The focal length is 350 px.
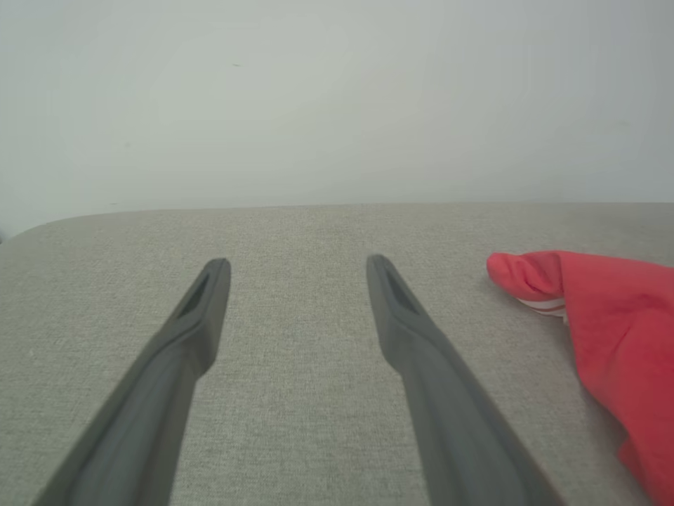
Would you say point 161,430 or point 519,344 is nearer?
point 161,430

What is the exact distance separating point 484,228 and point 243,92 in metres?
0.411

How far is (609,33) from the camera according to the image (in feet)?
1.699

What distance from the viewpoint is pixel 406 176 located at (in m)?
0.622

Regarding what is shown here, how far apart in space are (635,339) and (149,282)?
13.61 inches

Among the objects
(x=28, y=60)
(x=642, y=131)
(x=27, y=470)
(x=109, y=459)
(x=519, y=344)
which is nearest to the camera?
(x=109, y=459)

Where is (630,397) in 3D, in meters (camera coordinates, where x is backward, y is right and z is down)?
(-0.174, 0.145, 0.071)

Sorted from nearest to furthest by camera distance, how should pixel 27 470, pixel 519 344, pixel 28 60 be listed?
pixel 27 470, pixel 519 344, pixel 28 60

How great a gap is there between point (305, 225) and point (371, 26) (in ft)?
1.090

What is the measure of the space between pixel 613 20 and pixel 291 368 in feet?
2.239

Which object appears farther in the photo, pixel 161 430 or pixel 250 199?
pixel 250 199

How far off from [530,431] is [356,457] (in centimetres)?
9.7

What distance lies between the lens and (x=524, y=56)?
52.9cm

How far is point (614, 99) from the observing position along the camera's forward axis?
572mm

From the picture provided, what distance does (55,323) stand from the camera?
9.92 inches

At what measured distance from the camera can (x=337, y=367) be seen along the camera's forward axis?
225mm

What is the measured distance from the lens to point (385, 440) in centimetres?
18.8

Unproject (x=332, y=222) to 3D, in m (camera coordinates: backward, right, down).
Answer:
(-0.397, -0.006, -0.036)

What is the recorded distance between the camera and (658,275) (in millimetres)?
214

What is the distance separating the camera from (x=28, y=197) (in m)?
0.602

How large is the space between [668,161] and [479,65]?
1.387 feet

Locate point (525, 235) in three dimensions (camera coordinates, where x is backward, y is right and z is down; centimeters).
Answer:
(-37.1, 19.7, -1.9)

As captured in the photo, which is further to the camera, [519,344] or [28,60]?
[28,60]
